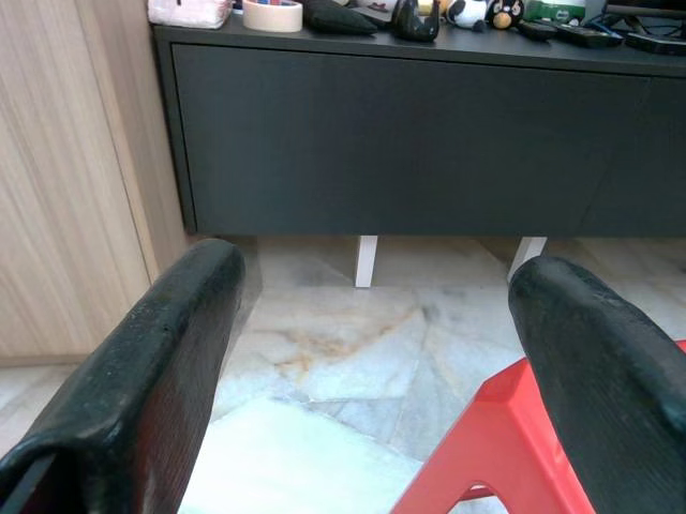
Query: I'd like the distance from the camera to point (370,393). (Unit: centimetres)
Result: 83.6 cm
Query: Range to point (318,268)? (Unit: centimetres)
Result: 112.8 cm
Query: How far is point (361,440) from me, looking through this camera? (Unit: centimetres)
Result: 75.6 cm
